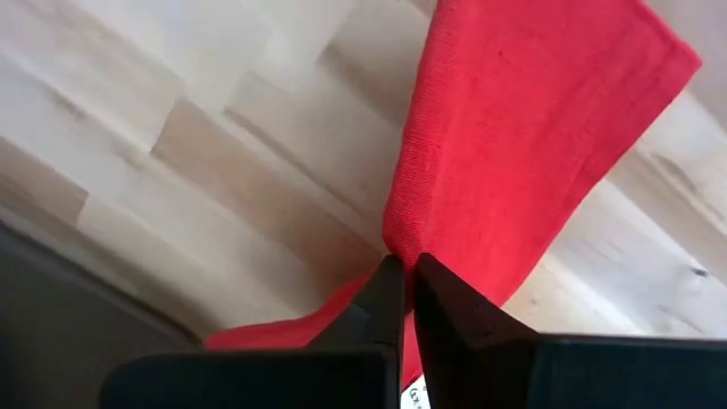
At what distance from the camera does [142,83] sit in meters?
0.175

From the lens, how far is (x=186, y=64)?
16.9 cm

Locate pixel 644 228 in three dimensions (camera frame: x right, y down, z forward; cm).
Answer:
(13.6, 1.2, 17.8)

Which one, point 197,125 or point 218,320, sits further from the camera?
point 218,320

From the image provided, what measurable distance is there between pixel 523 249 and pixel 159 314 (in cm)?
22.1

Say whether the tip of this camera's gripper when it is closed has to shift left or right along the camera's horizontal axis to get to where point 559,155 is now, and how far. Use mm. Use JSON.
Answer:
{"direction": "right", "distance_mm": 74}

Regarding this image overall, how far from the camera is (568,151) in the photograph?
16.0cm

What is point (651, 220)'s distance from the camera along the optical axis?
0.176m

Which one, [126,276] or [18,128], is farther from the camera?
[126,276]

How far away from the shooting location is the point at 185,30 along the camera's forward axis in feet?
0.535

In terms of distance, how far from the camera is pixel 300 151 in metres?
0.181

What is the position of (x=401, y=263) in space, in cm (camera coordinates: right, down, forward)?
(0.9, 1.5, 9.6)

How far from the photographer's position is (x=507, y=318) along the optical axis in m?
0.065

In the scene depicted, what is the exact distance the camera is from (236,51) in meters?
0.165

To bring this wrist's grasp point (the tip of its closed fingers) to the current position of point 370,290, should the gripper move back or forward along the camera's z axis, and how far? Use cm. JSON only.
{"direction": "back", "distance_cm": 3.1}

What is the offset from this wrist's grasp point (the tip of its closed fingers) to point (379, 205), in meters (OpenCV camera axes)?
(-0.004, -0.019, 0.079)

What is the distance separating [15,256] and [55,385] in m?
0.113

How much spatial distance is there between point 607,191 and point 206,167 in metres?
0.199

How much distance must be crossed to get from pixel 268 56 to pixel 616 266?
20.0cm

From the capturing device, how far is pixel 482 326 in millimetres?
62

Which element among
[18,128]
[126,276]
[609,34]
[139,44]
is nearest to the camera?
[609,34]

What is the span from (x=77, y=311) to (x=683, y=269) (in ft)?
1.171

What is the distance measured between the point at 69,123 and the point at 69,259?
8.7 centimetres

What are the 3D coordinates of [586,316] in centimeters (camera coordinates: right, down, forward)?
(12.2, 6.2, 20.1)

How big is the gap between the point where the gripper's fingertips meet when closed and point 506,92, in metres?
0.085

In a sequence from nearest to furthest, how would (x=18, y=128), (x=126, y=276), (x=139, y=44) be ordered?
(x=139, y=44)
(x=18, y=128)
(x=126, y=276)
